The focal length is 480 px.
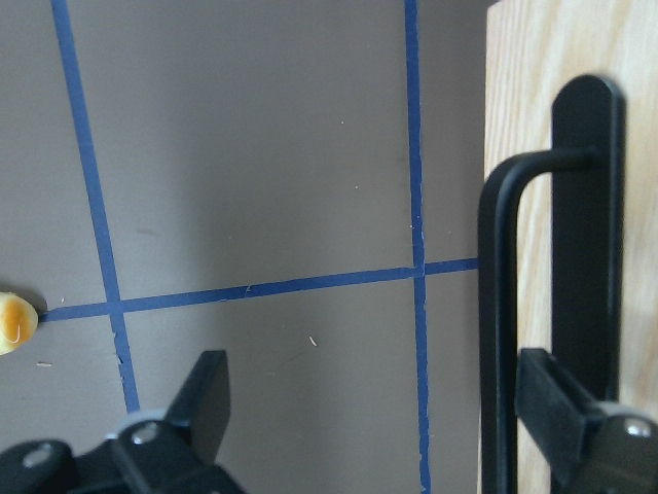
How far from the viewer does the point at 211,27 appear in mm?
331

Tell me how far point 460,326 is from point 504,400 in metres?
0.273

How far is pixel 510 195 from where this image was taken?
0.139 metres

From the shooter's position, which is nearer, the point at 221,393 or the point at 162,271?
the point at 221,393

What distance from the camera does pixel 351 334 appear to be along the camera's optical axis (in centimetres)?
39.5

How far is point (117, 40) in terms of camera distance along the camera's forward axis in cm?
32.3

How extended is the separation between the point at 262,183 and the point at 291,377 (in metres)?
0.159

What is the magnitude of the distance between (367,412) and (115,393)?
8.05 inches

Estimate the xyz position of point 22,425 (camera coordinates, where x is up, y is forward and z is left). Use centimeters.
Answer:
(-13.9, 36.9, 24.3)

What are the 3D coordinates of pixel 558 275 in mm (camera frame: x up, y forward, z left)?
(-11, 175, -81)

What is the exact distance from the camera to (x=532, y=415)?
13.3cm

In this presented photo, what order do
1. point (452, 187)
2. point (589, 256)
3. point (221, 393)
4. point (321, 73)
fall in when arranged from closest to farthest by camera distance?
point (221, 393) → point (589, 256) → point (321, 73) → point (452, 187)

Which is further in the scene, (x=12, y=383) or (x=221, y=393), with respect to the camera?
(x=12, y=383)

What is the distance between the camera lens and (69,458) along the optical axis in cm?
9.4

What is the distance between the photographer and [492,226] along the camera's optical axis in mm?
140

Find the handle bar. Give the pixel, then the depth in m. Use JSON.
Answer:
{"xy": [499, 310], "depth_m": 0.139}

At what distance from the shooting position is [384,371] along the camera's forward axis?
407 millimetres

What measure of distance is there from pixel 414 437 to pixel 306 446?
3.77 inches
